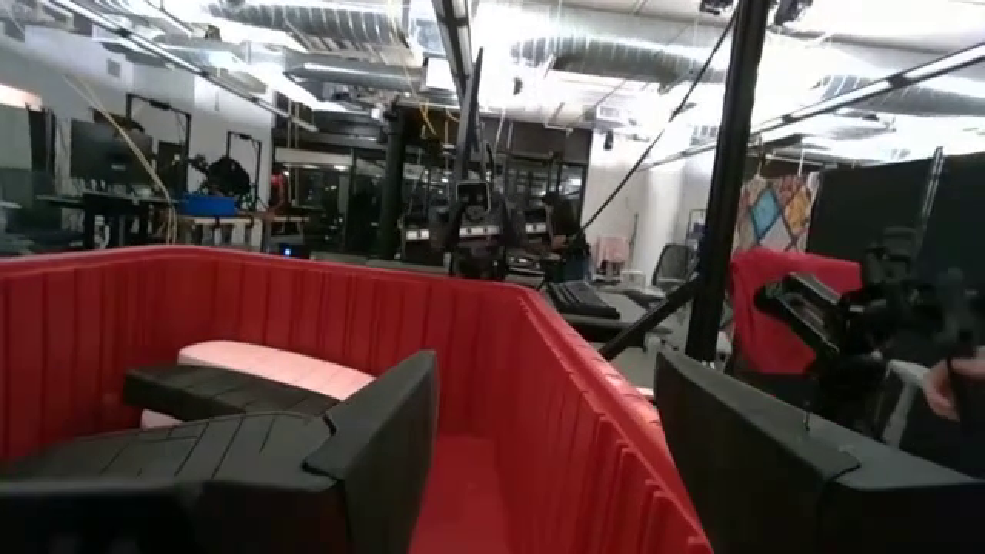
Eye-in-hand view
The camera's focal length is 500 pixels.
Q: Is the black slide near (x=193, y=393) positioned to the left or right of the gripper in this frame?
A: left
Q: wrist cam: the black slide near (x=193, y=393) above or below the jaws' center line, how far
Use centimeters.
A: down 17.9 centimeters
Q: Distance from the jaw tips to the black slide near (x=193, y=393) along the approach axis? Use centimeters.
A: 26.9 centimeters
